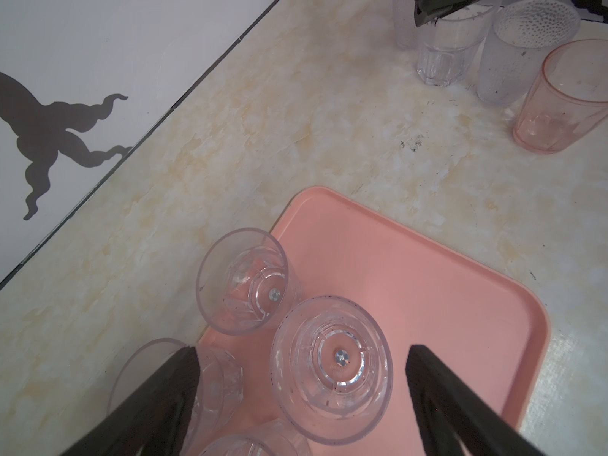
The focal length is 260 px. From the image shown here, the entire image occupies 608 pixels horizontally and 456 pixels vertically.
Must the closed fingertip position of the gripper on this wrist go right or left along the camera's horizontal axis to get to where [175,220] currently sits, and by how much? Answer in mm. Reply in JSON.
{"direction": "left", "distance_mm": 187}

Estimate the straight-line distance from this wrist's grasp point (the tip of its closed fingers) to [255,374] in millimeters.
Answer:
206

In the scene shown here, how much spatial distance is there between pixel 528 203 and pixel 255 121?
0.370 m

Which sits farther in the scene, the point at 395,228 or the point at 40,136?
the point at 40,136

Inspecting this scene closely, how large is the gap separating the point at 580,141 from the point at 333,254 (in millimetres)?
292

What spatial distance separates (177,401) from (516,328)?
0.275 meters

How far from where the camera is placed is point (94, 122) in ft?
1.408

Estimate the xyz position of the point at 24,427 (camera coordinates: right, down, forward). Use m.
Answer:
(-0.338, 0.224, 0.312)

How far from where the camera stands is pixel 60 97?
0.385m

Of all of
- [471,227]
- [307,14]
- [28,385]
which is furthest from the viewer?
[307,14]

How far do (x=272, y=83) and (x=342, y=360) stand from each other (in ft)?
1.337

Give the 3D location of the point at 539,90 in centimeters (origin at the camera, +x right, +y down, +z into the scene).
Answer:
(22.3, -12.2, 24.0)

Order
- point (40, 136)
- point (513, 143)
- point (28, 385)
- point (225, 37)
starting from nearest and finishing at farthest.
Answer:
point (513, 143) → point (28, 385) → point (40, 136) → point (225, 37)

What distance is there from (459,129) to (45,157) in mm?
625

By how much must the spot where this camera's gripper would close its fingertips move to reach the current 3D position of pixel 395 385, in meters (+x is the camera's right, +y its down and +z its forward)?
(0.085, 0.087, 0.144)

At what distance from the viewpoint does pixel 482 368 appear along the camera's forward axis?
0.229m

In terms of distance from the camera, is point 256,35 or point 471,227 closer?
point 471,227

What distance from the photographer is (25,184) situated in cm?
40.1

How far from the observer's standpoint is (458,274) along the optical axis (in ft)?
0.847

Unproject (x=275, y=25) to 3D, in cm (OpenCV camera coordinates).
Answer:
(-5.7, -37.7, 49.0)

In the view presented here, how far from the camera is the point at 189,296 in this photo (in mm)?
324

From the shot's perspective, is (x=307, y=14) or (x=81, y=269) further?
(x=307, y=14)

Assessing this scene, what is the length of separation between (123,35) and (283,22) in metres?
0.284

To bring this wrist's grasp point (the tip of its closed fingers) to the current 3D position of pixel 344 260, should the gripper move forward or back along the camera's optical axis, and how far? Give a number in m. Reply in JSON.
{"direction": "forward", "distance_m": 0.194}

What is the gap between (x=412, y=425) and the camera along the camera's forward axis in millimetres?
228

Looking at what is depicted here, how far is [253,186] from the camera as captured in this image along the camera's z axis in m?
0.361

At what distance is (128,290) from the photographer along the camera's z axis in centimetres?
34.8
